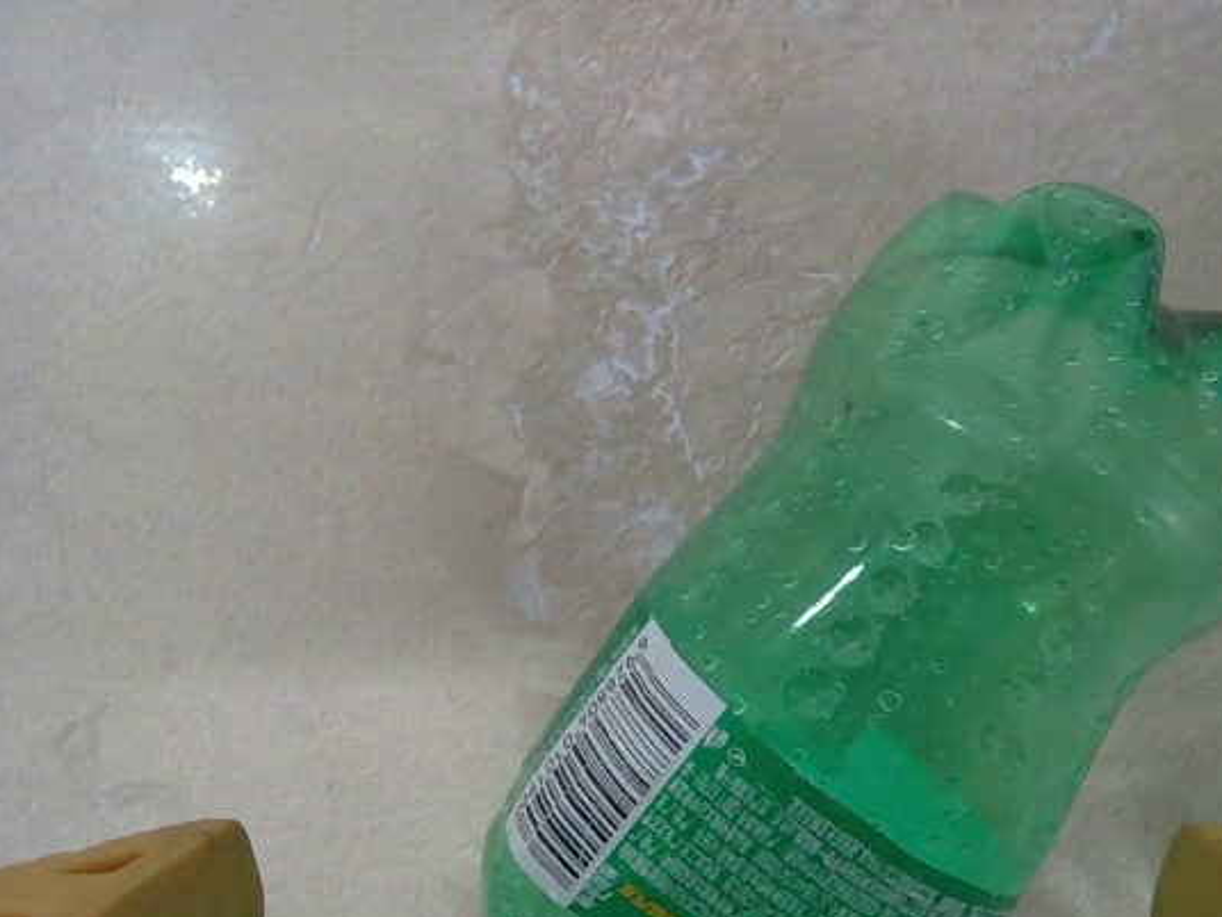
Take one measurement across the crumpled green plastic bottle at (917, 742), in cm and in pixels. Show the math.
Real span ~ 5.6 cm
Opposite edges: (664, 565), (1054, 838)
Apparent span = sqrt((1054 - 664)**2 + (838 - 565)**2) = 476 px
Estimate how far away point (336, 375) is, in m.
0.163
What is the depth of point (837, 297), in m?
0.161
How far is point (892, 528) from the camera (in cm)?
9.9
